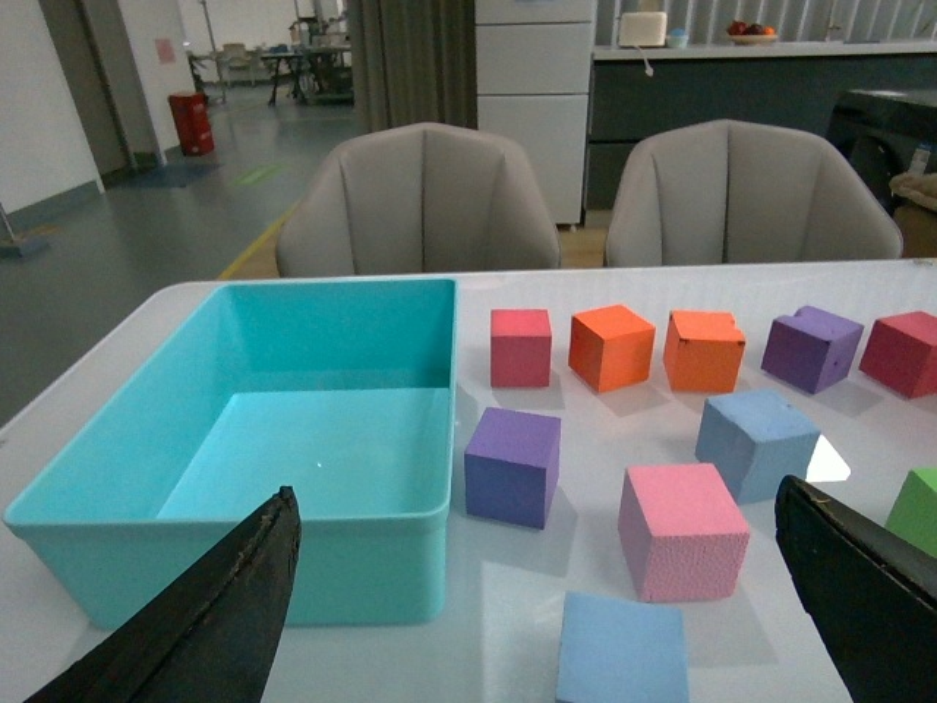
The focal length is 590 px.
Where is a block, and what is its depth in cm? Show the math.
Pixel: (681, 523)
Edge pixels: (680, 464), (686, 600)
Size in the image = √((686 - 680)² + (600 - 464)²) = 136 px
True size ≈ 8.5 cm
Distance = focal length × true size / size in the image = 590 × 8.5 / 136 = 36.9 cm
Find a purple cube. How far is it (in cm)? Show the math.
Pixel: (811, 347)
Edge pixels: (769, 336), (851, 363)
Size in the image = √((851 - 769)² + (363 - 336)²) = 86 px
True size ≈ 8.1 cm
Distance = focal length × true size / size in the image = 590 × 8.1 / 86 = 55.6 cm
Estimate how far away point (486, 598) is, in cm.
38.0
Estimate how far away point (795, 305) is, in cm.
75.6
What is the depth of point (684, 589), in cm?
36.3
